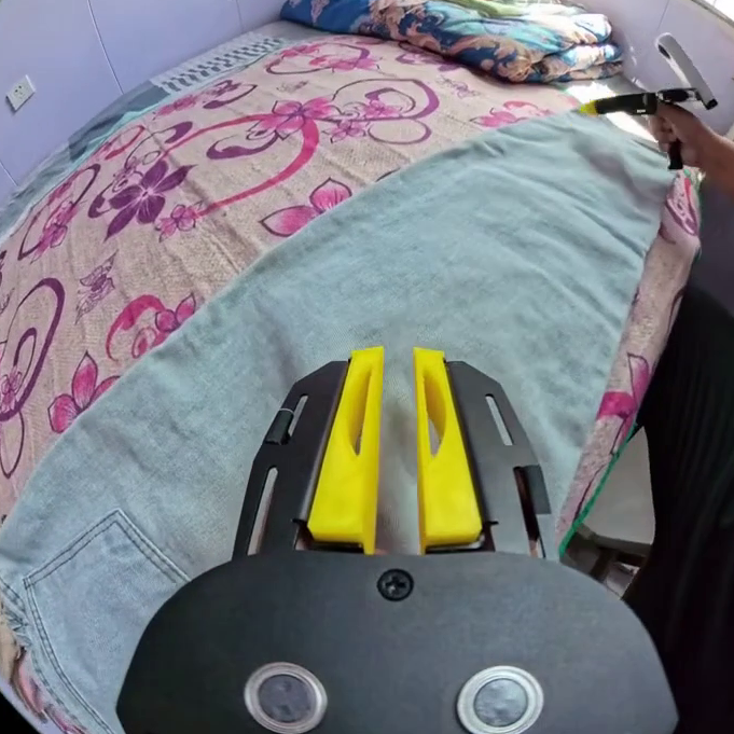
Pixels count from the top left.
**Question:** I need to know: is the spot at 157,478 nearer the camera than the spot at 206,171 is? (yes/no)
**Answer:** yes

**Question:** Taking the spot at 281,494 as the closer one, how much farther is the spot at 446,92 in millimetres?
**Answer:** 315mm

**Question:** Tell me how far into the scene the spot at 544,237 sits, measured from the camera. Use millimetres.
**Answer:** 239mm

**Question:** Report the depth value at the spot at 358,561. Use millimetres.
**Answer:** 53mm

